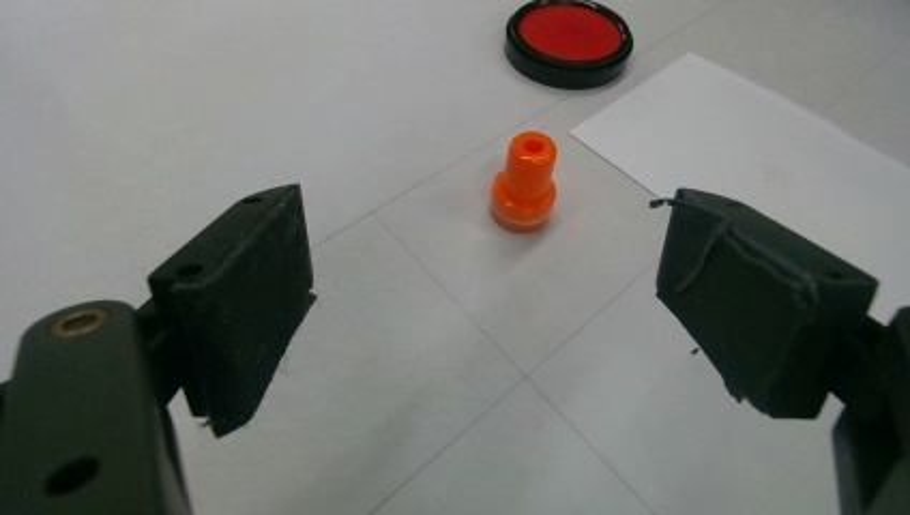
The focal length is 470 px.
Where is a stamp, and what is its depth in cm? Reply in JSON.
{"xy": [526, 181], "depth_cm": 17.3}
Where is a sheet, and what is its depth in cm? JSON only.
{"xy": [754, 140], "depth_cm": 22.5}
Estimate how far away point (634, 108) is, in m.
0.235
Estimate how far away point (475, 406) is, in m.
0.151
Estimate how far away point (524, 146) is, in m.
0.171
